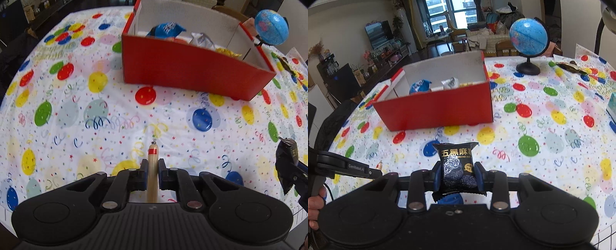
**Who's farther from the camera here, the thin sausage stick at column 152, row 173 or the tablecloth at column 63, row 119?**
the tablecloth

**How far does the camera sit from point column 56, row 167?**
roughly 184 mm

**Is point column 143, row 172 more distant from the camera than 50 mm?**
yep

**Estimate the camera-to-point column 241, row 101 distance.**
roughly 274 mm

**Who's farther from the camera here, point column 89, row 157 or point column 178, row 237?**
point column 89, row 157

